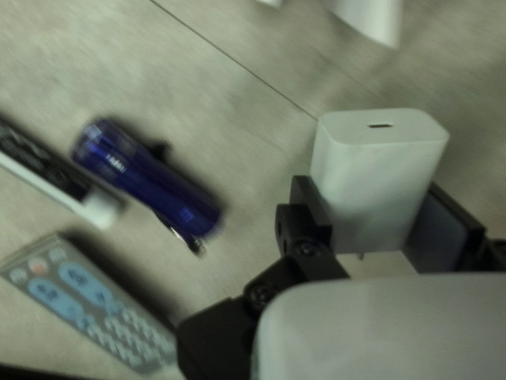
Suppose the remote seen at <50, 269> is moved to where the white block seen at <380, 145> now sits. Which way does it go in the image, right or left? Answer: right
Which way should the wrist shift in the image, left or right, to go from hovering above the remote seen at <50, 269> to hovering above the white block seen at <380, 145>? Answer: right
